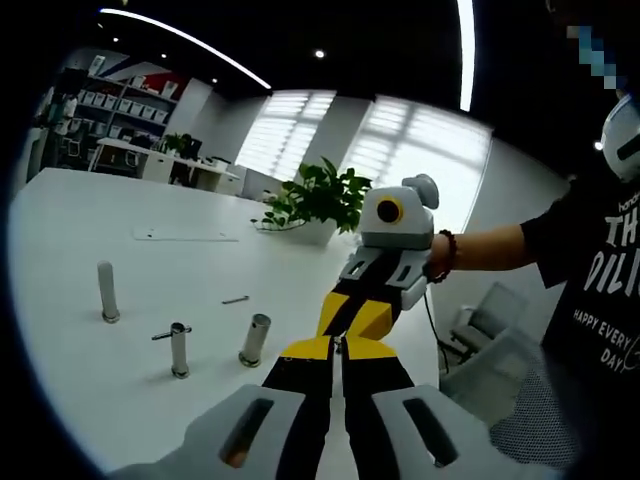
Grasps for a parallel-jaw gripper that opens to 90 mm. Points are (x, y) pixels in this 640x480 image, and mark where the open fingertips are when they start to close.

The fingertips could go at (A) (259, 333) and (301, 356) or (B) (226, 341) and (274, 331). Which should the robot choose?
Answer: B

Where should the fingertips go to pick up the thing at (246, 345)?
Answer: [[237, 333], [273, 346]]

